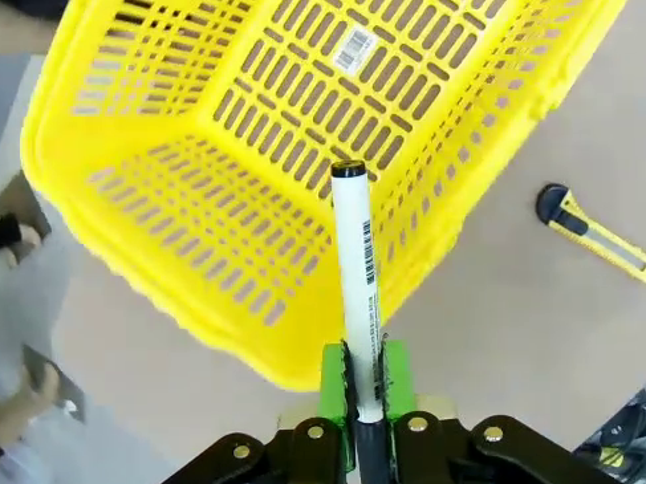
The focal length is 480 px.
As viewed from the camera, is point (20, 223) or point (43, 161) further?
point (20, 223)

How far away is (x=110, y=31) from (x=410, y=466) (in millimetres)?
300

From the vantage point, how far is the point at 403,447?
97 mm

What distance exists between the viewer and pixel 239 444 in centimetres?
10.0

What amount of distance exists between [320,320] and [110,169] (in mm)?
185

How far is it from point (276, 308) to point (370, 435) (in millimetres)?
181

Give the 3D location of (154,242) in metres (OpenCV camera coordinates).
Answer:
(-0.110, 0.000, 0.302)

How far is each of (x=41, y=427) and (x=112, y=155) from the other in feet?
8.008

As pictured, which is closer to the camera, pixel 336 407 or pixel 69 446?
pixel 336 407

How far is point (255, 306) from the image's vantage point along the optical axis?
30.9cm

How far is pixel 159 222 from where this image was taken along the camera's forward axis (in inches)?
12.49

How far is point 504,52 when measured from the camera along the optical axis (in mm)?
303

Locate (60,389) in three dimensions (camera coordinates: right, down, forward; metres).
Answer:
(-1.223, 0.692, 1.936)

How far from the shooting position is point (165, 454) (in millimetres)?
612

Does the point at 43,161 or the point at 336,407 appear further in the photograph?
the point at 43,161

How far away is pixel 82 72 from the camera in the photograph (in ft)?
0.901

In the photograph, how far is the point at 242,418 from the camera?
54.9cm
